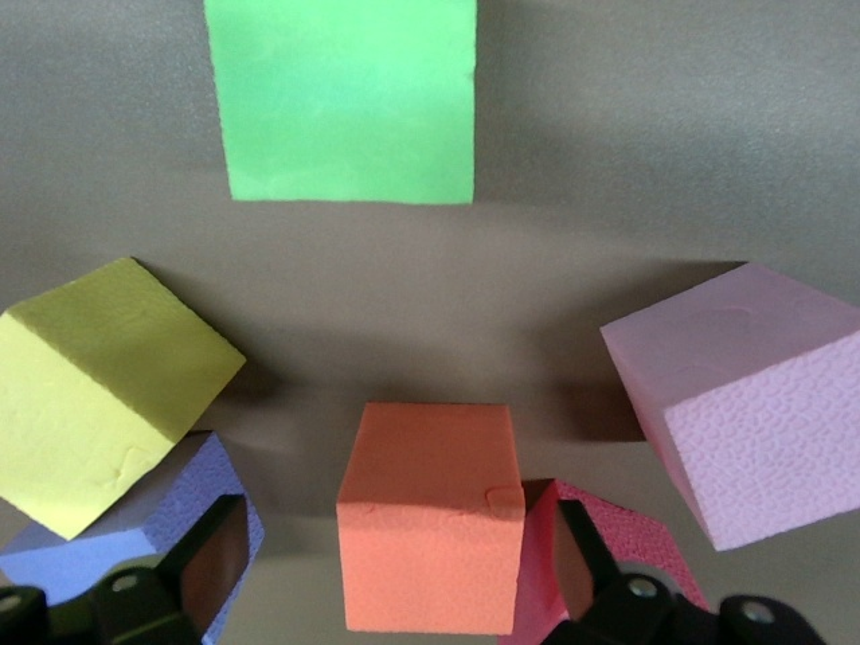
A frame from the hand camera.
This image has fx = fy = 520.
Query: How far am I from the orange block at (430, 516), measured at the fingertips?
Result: Around 10mm
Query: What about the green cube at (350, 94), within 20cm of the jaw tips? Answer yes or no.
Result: Yes
